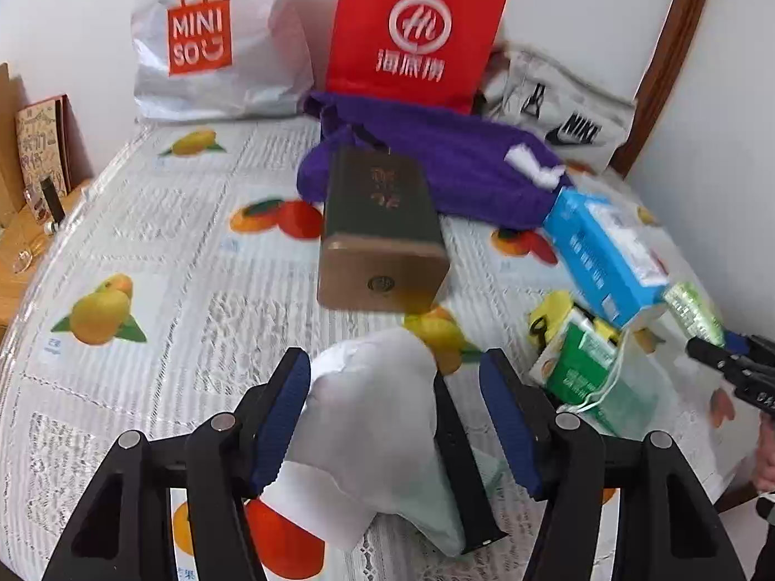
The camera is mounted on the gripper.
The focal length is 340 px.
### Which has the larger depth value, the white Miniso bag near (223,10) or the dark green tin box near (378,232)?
That would be the white Miniso bag.

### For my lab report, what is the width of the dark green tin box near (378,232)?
The dark green tin box near (378,232): about 76 mm.

